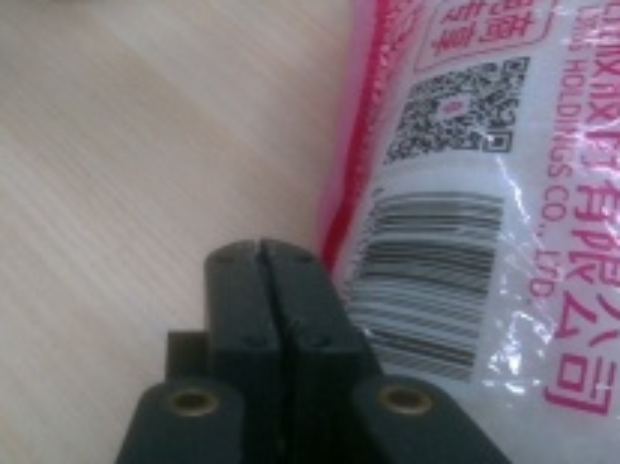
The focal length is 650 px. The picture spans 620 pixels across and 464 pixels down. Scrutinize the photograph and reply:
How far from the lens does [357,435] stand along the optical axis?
69 millimetres

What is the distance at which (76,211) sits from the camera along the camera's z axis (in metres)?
0.142

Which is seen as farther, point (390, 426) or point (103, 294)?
point (103, 294)

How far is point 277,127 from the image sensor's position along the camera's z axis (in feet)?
0.536

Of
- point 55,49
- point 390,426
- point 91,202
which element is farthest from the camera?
point 55,49

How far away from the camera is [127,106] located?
15.9 centimetres

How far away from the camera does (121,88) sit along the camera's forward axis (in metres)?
0.161

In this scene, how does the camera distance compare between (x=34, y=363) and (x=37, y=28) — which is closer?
(x=34, y=363)

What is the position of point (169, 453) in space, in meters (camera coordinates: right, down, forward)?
(-0.013, 0.021, 0.060)

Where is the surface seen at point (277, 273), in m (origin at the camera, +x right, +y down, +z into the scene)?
(-0.005, 0.006, 0.095)

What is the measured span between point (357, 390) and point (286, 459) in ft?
0.045

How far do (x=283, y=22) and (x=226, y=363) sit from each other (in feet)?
0.420

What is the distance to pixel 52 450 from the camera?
117 millimetres

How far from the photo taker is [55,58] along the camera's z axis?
16.3 centimetres

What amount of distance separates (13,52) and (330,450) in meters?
0.137

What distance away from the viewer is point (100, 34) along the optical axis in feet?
0.555

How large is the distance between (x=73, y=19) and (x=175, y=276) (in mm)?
82

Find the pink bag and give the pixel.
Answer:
(579, 234)
